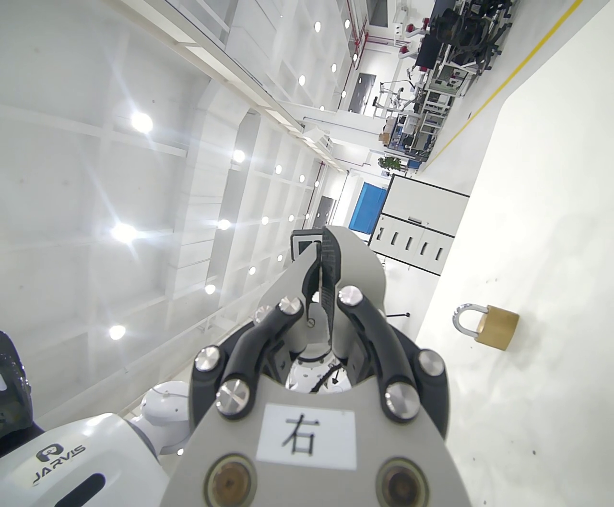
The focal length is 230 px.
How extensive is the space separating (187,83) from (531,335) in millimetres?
3798

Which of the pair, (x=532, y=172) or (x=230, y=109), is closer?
(x=532, y=172)

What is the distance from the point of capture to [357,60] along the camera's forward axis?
18.851ft

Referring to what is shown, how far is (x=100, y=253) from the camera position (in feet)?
8.42

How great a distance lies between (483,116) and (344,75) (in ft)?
13.81

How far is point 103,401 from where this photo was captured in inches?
119.03

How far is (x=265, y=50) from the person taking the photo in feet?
11.70

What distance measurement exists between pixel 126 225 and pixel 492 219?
3.48 m

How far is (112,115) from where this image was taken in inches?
88.66

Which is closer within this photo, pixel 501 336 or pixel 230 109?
pixel 501 336

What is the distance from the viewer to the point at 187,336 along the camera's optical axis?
4.09 m

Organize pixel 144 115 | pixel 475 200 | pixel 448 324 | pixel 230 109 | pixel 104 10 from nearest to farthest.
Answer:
pixel 448 324 → pixel 475 200 → pixel 104 10 → pixel 144 115 → pixel 230 109

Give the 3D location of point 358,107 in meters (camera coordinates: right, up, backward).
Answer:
(1.291, 3.465, -5.864)

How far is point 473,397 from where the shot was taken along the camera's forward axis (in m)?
0.26

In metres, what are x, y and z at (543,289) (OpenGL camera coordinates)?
(0.228, -0.047, -0.210)

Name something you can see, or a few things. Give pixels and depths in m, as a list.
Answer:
- lock (489, 325): 0.243 m

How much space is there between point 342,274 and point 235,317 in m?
5.70

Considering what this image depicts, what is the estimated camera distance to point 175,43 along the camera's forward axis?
236.0cm
